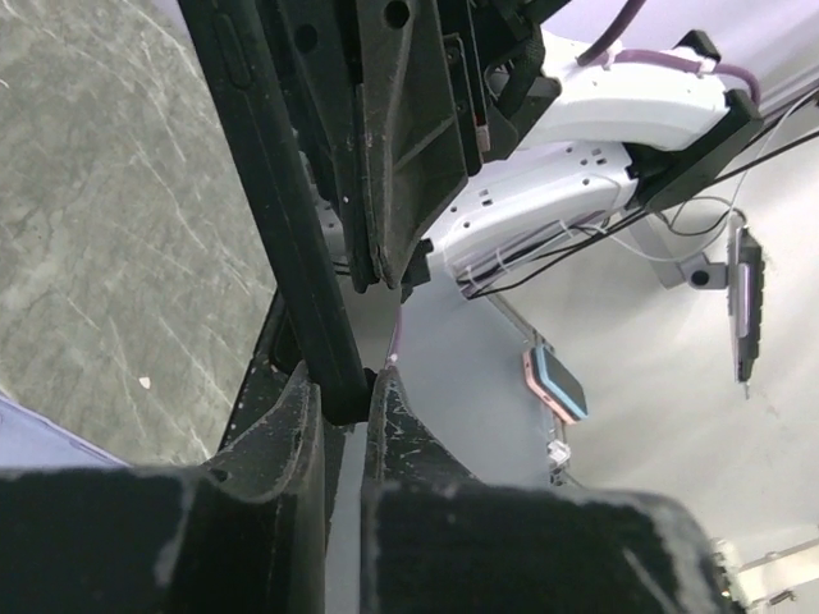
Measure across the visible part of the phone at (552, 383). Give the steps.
Physical span ≈ 15.6 cm
Edges: (524, 353), (585, 418)
Span in the image = √((585 − 524)² + (418 − 353)²) = 89 px
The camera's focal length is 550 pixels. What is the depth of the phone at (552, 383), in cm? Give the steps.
Distance = focal length × physical span ÷ span in the image = 550 × 15.6 ÷ 89 = 96.4 cm
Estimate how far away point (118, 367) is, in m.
0.393
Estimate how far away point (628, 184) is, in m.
0.459
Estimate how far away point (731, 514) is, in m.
1.629
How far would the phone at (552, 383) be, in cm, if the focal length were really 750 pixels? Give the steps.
Distance = focal length × physical span ÷ span in the image = 750 × 15.6 ÷ 89 = 131.5 cm
